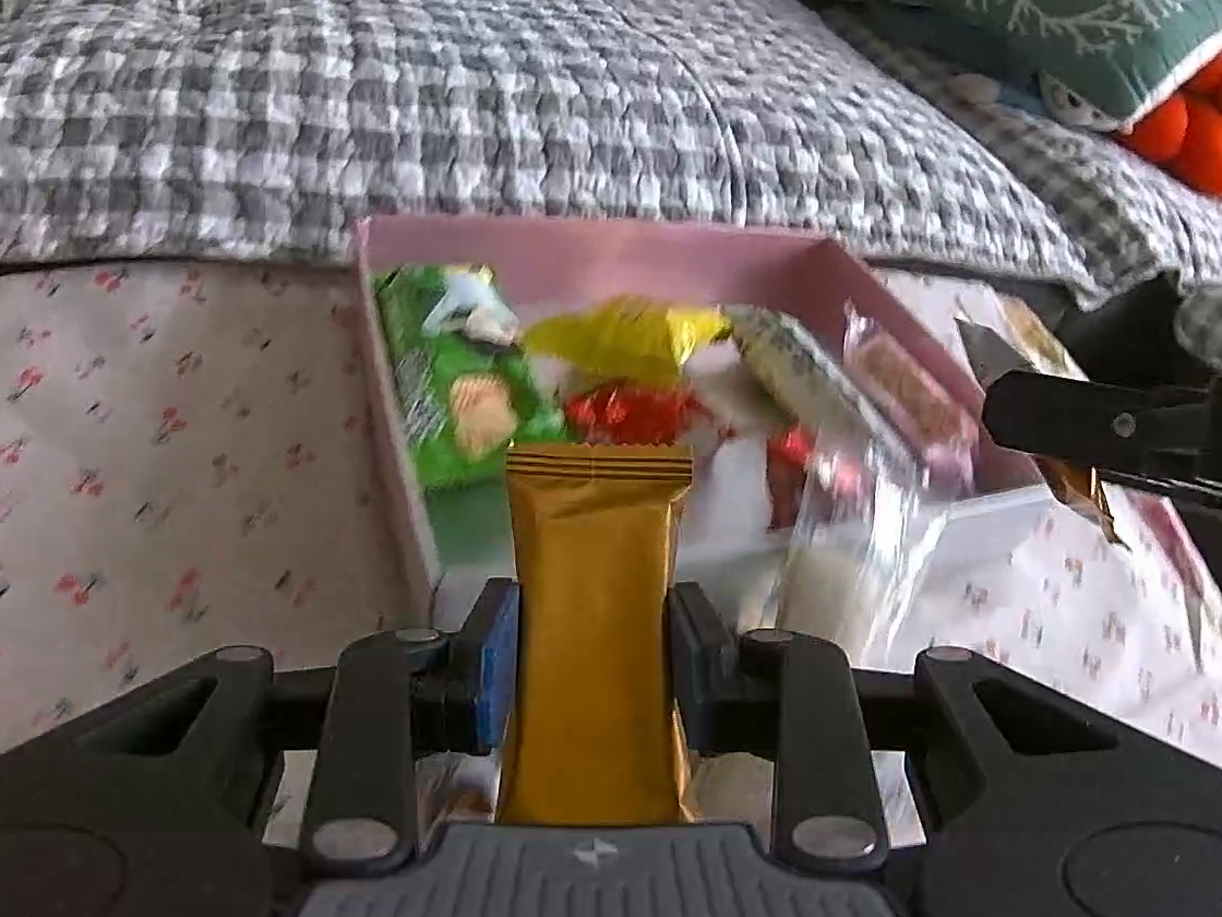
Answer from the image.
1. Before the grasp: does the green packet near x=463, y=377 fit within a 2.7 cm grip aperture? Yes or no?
no
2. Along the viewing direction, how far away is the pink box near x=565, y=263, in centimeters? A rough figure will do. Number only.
38
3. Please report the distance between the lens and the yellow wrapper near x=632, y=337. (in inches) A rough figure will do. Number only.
12
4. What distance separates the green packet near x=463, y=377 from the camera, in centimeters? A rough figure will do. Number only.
27
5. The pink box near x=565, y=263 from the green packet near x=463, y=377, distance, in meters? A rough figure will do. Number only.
0.13
